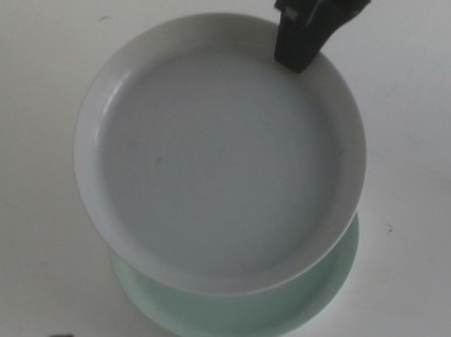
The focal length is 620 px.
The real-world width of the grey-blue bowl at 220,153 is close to 17.8 centimetres.
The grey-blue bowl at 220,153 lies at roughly 39.4 centimetres from the camera.
